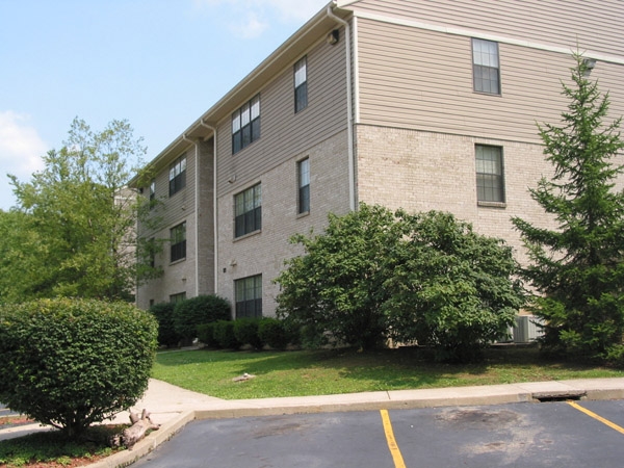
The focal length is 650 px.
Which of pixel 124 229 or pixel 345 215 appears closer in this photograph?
pixel 345 215

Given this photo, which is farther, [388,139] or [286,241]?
[286,241]

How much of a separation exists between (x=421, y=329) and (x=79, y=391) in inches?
276

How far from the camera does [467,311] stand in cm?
1164

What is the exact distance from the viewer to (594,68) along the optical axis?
19891 millimetres

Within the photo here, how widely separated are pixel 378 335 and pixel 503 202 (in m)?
5.89

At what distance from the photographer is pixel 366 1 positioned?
57.1 feet

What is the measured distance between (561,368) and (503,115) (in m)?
8.73

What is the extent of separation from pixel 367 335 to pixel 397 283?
300 cm

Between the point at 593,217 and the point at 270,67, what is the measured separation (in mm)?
11823

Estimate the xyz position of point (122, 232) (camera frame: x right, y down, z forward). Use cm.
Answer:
(-856, -7, 2912)

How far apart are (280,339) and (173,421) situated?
32.8 feet

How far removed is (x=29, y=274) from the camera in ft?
89.3

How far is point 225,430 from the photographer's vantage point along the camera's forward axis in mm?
8984

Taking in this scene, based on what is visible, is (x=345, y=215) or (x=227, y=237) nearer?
(x=345, y=215)

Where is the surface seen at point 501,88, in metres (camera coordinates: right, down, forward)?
(5.48, -4.19, 18.66)

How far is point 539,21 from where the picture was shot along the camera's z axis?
19484 millimetres

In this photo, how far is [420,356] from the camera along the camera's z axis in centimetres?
1388

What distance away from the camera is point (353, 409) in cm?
981

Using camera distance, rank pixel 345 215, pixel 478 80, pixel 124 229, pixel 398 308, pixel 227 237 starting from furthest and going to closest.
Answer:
pixel 124 229 > pixel 227 237 > pixel 478 80 > pixel 345 215 > pixel 398 308

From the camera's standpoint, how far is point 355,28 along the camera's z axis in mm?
17234

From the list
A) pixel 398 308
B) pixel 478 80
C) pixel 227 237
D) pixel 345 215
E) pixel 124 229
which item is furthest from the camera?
pixel 124 229

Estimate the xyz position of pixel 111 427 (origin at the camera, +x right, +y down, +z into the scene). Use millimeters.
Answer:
(-2731, 2646, 8812)
